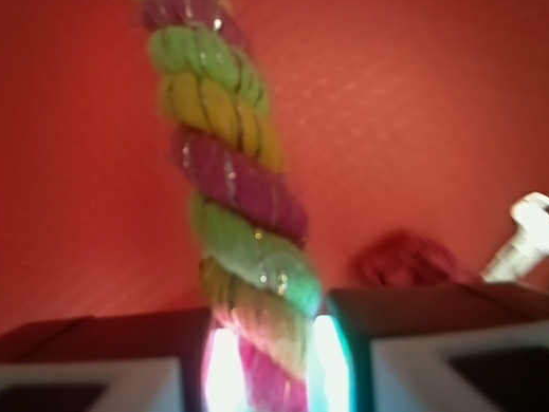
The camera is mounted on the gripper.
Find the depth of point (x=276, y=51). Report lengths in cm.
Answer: The distance between the lens and point (x=276, y=51) is 13.3 cm.
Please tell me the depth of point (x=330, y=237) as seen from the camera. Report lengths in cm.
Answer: Point (x=330, y=237) sits 15.4 cm from the camera.
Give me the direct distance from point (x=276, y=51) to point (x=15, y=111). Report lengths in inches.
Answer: The straight-line distance between point (x=276, y=51) and point (x=15, y=111) is 4.4 in.
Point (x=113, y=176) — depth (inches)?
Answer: Relative to the camera, point (x=113, y=176) sits at a depth of 5.8 in.
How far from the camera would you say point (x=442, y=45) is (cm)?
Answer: Measured from the camera, point (x=442, y=45) is 13.2 cm away.
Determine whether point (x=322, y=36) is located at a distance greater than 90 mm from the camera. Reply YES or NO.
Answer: YES
